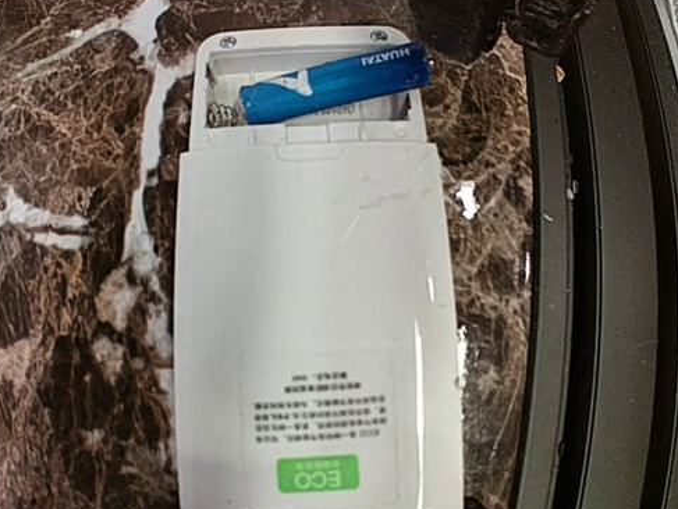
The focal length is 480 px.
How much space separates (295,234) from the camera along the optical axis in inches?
3.56

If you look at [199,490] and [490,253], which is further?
[490,253]

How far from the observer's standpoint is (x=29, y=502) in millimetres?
90

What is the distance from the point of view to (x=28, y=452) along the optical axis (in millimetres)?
93

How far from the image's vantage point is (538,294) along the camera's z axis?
0.108 meters

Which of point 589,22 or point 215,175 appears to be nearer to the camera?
point 215,175

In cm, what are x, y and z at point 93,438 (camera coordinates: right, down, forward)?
(-5.7, 4.3, 9.6)

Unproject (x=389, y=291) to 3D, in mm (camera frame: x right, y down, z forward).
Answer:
(9, 7, 89)

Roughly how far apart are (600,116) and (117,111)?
0.443ft

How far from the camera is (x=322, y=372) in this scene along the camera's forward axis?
0.276 feet

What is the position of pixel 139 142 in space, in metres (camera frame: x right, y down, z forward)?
(-0.051, -0.029, 0.113)

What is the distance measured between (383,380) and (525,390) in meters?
0.041

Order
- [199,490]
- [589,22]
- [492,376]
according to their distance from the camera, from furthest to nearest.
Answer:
[589,22]
[492,376]
[199,490]

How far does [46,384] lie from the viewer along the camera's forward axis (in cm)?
9.8

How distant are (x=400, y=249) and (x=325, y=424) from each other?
0.036m

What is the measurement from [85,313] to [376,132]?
3.12 inches

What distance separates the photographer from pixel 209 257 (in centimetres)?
8.9

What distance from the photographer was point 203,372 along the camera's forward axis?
0.274 ft

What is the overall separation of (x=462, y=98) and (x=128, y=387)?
0.362ft

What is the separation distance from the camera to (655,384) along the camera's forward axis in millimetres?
105

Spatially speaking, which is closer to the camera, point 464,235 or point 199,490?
point 199,490

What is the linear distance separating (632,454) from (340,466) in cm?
7.9

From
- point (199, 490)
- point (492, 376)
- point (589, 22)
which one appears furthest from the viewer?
point (589, 22)
